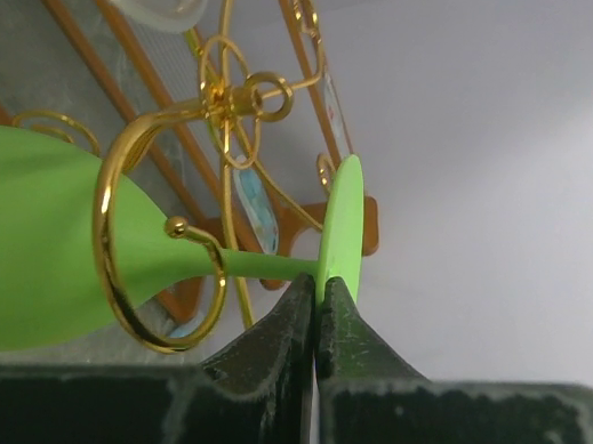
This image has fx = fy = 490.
From where the picture was taken, the spot at pixel <350, 366> is about 0.08 m away.
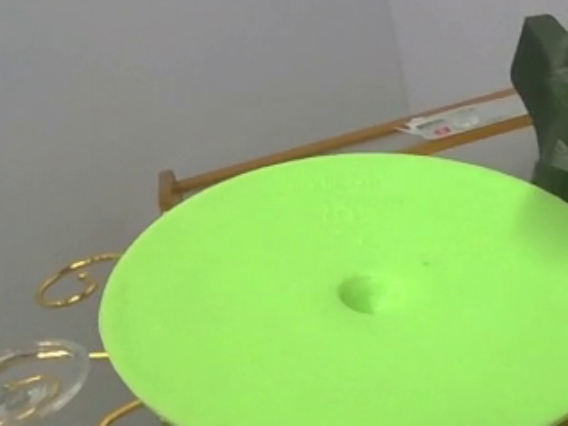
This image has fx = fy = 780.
From where the picture was taken, the spot at pixel <561, 373> is about 0.09 m away.
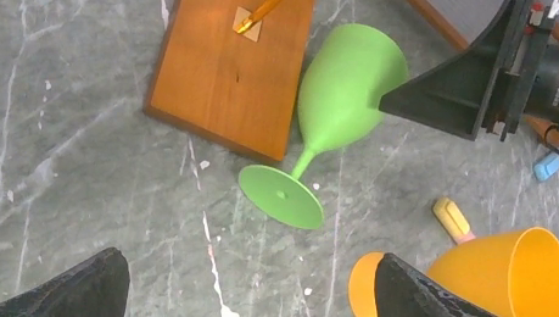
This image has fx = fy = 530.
From where the picture was taken, the spot at pixel <145, 48> is about 0.42 m away.
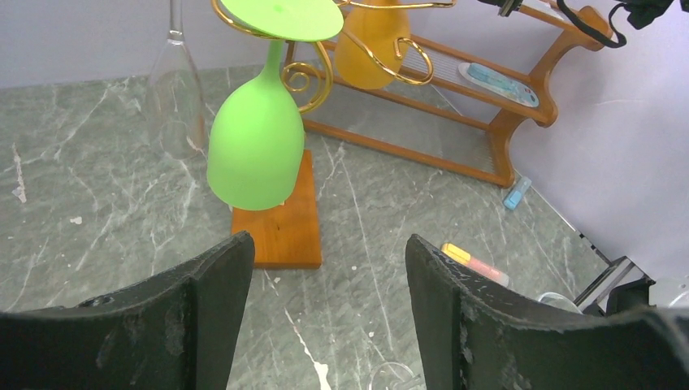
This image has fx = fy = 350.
From where the picture was taken, the spot at pixel <380, 233> is about 0.56 m away.
